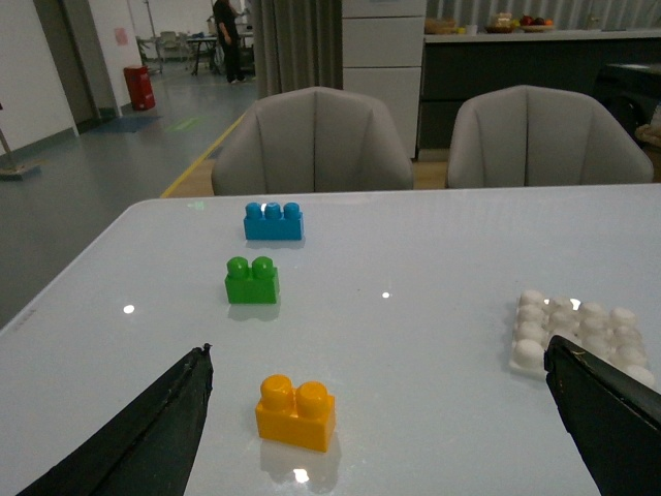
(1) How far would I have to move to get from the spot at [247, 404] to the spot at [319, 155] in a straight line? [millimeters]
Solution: approximately 764 millimeters
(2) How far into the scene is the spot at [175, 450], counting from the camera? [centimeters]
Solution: approximately 8.1 centimeters
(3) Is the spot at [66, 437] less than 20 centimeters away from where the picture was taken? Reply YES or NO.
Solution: NO
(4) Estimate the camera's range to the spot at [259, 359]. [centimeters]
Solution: approximately 46.7 centimeters
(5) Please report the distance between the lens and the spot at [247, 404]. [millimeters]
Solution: approximately 408 millimeters
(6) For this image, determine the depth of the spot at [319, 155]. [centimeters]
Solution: approximately 105.6 centimeters
